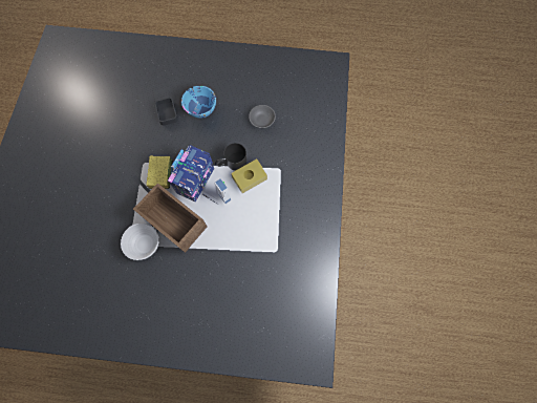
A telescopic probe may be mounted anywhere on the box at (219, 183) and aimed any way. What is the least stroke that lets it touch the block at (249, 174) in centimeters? 4.1
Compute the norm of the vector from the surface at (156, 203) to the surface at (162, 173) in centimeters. 9.4
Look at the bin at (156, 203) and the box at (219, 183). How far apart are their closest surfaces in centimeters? 9.0
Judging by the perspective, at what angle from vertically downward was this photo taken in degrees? 18
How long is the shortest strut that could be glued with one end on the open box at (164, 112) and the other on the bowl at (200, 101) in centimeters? 3.7
